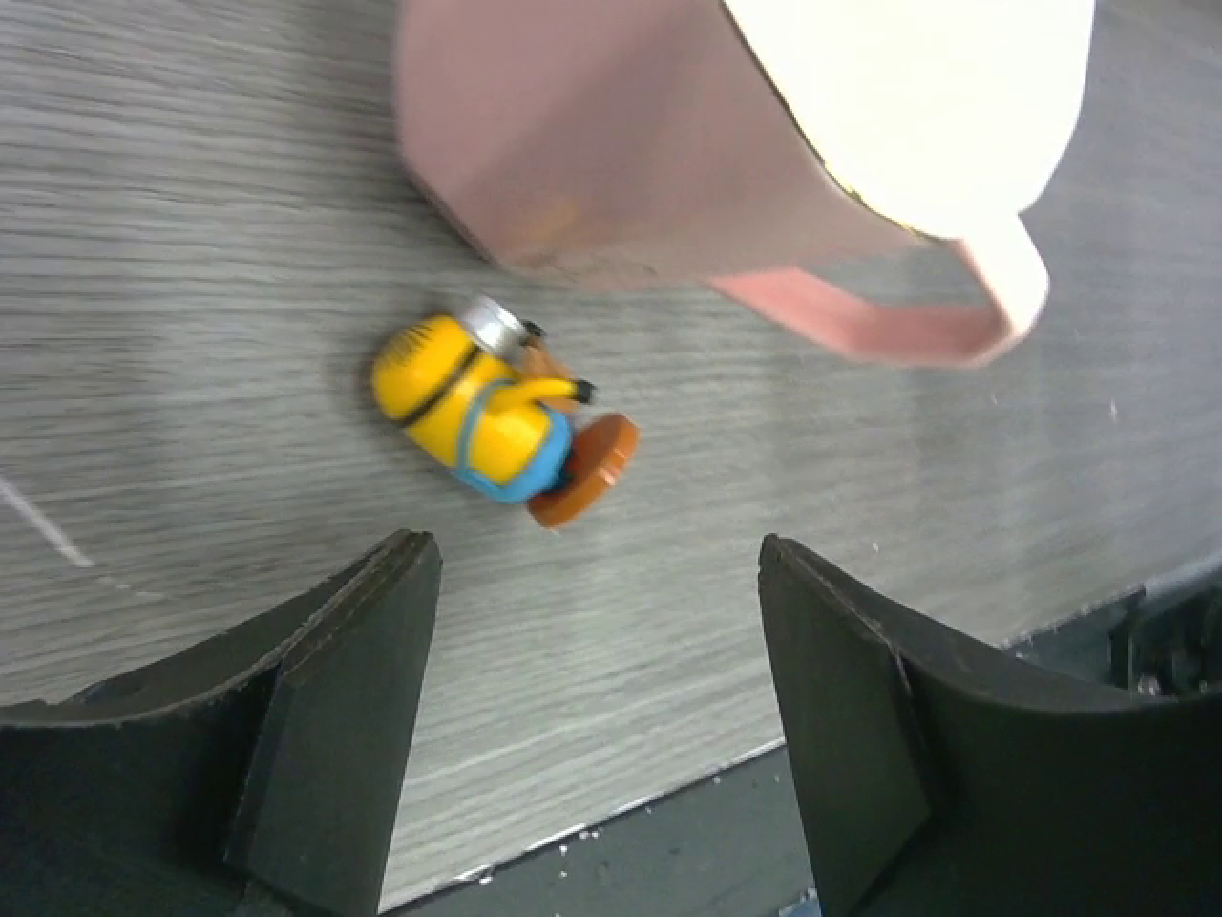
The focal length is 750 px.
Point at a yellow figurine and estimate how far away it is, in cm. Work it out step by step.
Position in the image: (489, 415)
Edge pixels: (416, 325), (591, 501)
Size in pixels = √((591 - 416)² + (501 - 325)²) = 248 px
True size ≈ 5.2 cm
Depth = focal length · true size / size in pixels = 750 · 5.2 / 248 = 15.7 cm
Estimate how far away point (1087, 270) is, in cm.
34.1
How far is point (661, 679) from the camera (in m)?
0.214
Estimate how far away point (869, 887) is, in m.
0.090
